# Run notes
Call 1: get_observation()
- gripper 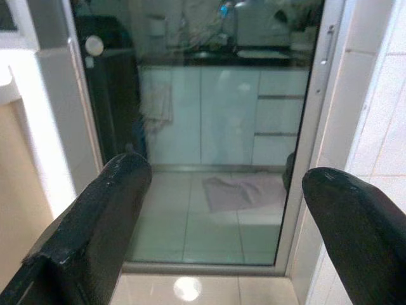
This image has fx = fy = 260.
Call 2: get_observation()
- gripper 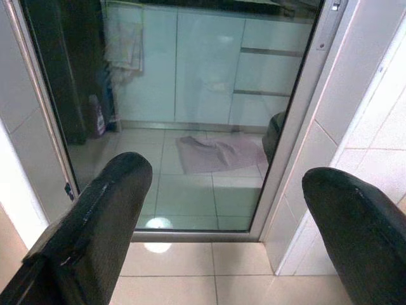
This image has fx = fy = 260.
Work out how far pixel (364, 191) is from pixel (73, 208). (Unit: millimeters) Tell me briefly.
The vector from pixel (364, 191) to pixel (73, 208) has a length of 80 millimetres.

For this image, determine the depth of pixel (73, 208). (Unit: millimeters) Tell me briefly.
The distance between the lens and pixel (73, 208) is 65 millimetres.

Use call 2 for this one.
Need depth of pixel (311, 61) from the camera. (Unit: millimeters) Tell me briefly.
Pixel (311, 61) lies at roughly 582 millimetres from the camera.

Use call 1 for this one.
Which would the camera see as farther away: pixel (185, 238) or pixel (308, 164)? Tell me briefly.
Of pixel (185, 238) and pixel (308, 164), the one with the larger depth is pixel (185, 238).

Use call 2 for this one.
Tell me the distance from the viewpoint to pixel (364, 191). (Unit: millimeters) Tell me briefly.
Looking through the camera, pixel (364, 191) is about 75 millimetres away.

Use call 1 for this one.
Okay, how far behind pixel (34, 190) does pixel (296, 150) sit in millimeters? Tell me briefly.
The depth gap between pixel (34, 190) and the farther pixel (296, 150) is 188 millimetres.

